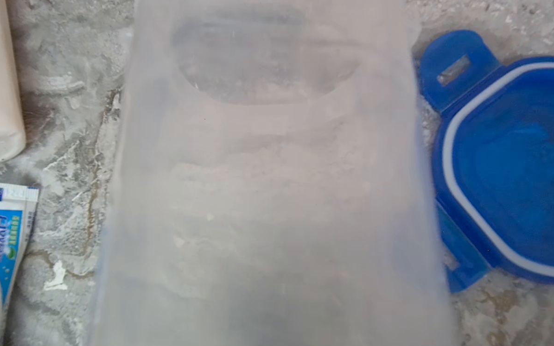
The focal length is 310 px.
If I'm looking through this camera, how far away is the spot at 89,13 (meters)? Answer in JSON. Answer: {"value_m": 0.187}
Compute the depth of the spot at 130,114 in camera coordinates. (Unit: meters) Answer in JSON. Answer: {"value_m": 0.166}
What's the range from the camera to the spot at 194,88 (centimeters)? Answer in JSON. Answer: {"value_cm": 16.5}
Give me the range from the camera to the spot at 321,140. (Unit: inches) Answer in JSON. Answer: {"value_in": 5.9}
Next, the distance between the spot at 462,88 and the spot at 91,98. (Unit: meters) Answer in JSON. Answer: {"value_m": 0.186}
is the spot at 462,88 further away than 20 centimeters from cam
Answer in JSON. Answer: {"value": false}
